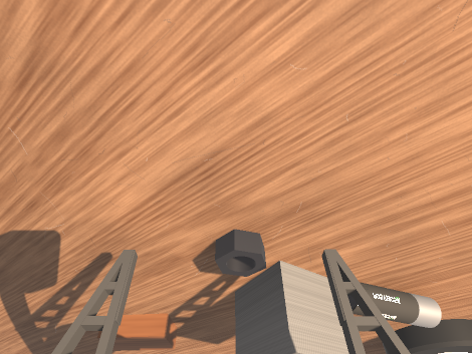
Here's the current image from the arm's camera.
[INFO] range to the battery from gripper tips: 5.4 inches
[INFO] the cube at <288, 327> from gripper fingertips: 2.3 inches
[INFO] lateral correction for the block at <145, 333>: left
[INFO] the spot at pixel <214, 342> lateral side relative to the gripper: left
